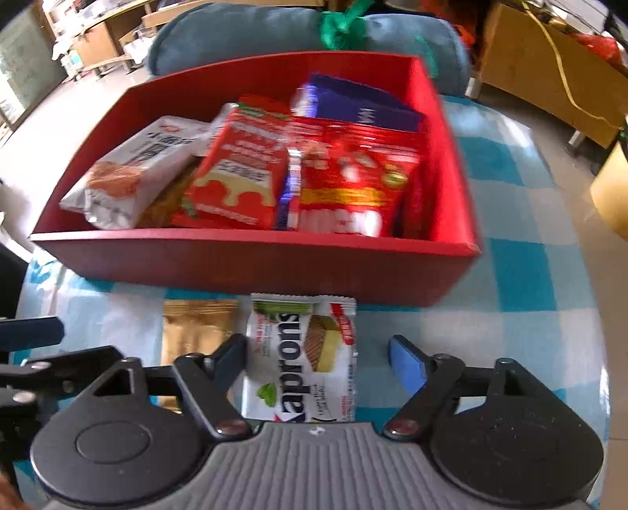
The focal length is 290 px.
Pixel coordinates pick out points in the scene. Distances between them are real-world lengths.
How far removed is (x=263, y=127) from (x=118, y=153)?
0.362 ft

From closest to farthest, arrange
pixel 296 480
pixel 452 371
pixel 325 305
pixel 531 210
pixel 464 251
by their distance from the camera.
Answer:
pixel 296 480, pixel 452 371, pixel 464 251, pixel 325 305, pixel 531 210

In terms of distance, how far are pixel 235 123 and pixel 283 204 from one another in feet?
0.261

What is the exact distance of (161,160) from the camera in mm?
165

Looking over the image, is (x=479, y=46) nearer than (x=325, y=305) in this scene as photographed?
No

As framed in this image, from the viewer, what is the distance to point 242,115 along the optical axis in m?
0.195

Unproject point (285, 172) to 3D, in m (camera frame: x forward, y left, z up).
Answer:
(0.188, 0.021, 0.067)

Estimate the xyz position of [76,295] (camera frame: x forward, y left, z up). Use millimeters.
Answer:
(188, 207, -20)

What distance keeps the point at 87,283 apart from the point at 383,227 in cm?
23.5

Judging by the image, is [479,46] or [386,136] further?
[479,46]

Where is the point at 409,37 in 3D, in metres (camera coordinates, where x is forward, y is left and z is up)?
(0.227, -0.099, 0.254)

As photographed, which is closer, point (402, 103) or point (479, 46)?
point (402, 103)

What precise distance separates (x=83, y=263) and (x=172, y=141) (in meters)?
0.113

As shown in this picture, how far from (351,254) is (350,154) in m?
0.062

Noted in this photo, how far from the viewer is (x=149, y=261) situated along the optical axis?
14.4 cm

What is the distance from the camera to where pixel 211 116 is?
24.2cm

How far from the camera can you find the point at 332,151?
0.144m

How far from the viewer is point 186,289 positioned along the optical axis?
0.591 ft

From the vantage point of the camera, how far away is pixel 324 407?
0.395ft

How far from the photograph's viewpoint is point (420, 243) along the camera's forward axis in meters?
0.107

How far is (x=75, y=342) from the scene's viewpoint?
17.2cm

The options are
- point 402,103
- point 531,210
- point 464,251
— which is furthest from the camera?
point 531,210

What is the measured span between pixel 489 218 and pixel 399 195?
97 mm
